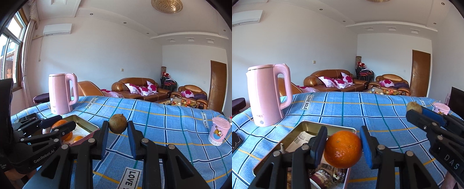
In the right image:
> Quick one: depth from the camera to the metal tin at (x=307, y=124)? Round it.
Its depth is about 24 centimeters.
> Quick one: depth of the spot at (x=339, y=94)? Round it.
Its depth is about 46 centimeters.
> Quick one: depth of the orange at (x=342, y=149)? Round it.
Its depth is about 9 centimeters.
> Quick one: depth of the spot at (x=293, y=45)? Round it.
Its depth is about 195 centimeters.
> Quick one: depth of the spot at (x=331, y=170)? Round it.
Its depth is about 15 centimeters.
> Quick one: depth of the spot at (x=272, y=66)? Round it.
Its depth is about 25 centimeters.
